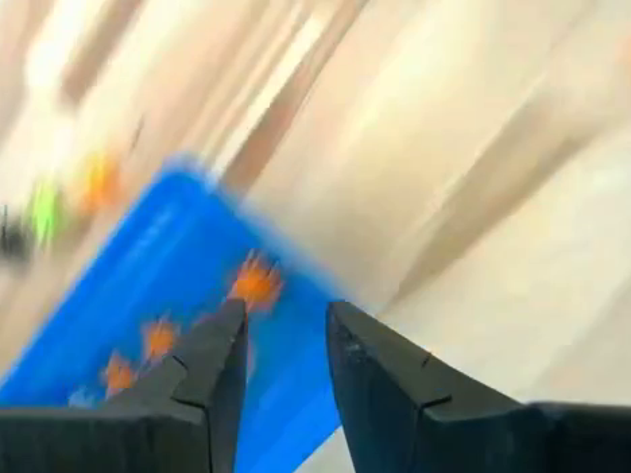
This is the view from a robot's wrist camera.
**Question:** With col = int(2 * x / width), which index would the blue basket seen at (162, 270) get, column 0 or column 1?
(A) column 0
(B) column 1
**Answer:** (A)

**Question:** Starting from the middle of the photo, should the arm slide left or right to avoid the blue basket seen at (162, 270)?
(A) left
(B) right
**Answer:** (B)

